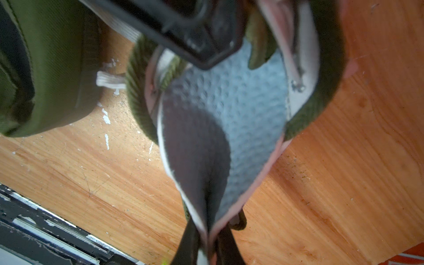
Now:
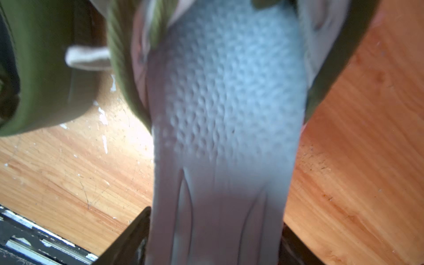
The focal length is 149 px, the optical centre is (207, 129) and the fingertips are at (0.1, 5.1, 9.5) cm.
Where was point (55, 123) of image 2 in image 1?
[64, 124]
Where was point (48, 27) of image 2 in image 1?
[62, 46]
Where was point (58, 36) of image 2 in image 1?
[70, 53]
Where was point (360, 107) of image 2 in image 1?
[342, 127]
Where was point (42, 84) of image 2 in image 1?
[55, 94]
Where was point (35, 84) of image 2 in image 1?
[48, 94]
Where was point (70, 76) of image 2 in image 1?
[79, 84]
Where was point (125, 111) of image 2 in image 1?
[127, 113]
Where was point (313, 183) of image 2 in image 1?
[294, 189]
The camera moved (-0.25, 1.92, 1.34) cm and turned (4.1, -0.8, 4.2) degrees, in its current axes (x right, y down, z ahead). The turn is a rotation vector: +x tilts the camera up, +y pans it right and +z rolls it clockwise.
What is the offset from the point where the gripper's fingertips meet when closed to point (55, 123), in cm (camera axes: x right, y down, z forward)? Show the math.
Same point in image 1: (64, 124)
Lens distortion: small
Without the rotation = (64, 124) rotated by (-4.1, 0.8, -4.2) degrees = (68, 145)
Shift in y = 145 - 123 = 22 px
Pixels from centre = 145 - 129 = 16 px
Depth = (focal length * move down - pixels from centre * move ahead) / shift = (149 * 1.92 - 16 * 1.34) / 22 = (286.08 - 21.44) / 22 = 264.64 / 22 = 12.0 cm
Right of the camera = (x - centre x) * depth / focal length = (55 - 207) * 12.0 / 149 = -12.2 cm
Down from the camera = (y - centre y) * depth / focal length = (123 - 129) * 12.0 / 149 = -0.5 cm
From the fingertips = (right, down, depth) - fingertips = (-12.2, -0.5, 12.0) - (0.1, 5.1, 9.5) = (-12.3, -5.6, 2.5) cm
Between the fingers? no
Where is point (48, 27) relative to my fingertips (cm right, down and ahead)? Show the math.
Same point in image 1: (62, 46)
Lens distortion: small
Without the rotation = (62, 46) rotated by (-4.1, 0.8, -4.2) degrees = (66, 71)
Shift in y = 71 - 27 = 44 px
Pixels from centre = 71 - 129 = -58 px
Depth = (focal length * move down - pixels from centre * move ahead) / shift = (149 * 1.92 - (-58) * 1.34) / 44 = (286.08 - (-77.72)) / 44 = 363.8 / 44 = 8.3 cm
Right of the camera ~ -8.9 cm
Down from the camera ~ -5.3 cm
From the fingertips = (right, down, depth) - fingertips = (-8.9, -5.3, 8.3) - (0.1, 5.1, 9.5) = (-9.0, -10.4, -1.2) cm
Between the fingers? no
